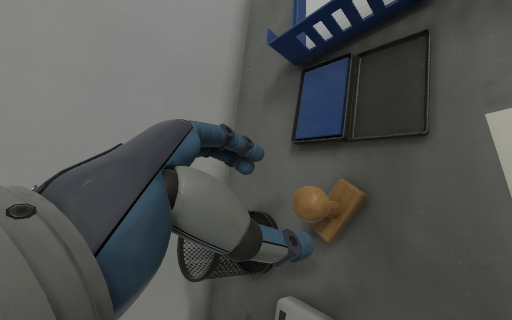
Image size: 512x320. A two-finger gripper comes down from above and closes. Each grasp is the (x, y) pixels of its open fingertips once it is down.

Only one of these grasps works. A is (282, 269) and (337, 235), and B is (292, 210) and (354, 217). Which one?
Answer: B

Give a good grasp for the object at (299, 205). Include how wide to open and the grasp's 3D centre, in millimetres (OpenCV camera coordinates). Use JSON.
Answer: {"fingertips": [[315, 235], [326, 179]], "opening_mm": 52, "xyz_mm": [60, 43, 203]}

